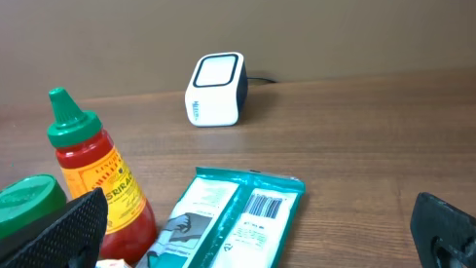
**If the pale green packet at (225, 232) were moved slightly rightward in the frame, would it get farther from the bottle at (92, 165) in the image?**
yes

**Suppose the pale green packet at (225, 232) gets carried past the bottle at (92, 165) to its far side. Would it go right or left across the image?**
left

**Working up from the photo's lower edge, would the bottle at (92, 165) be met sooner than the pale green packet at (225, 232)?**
no

